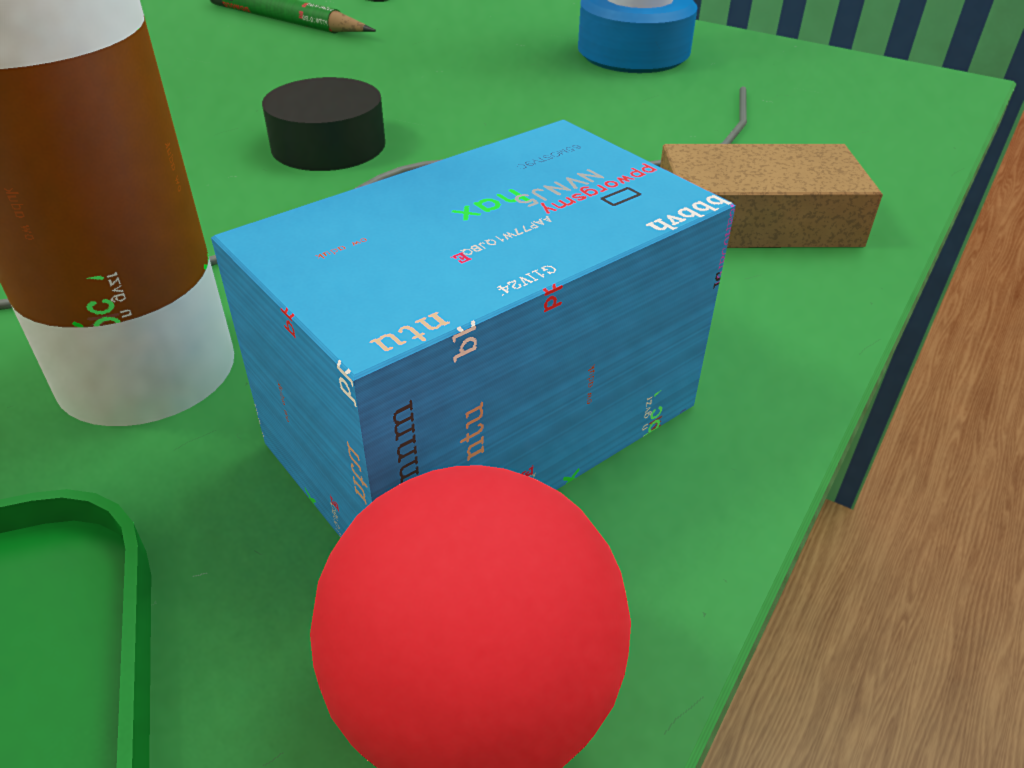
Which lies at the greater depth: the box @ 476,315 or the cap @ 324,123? the cap
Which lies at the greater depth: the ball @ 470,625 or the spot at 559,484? the spot at 559,484
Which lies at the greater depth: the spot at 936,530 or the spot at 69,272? the spot at 936,530
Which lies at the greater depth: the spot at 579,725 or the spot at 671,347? the spot at 671,347
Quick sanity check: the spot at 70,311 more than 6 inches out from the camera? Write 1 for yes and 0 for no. 1
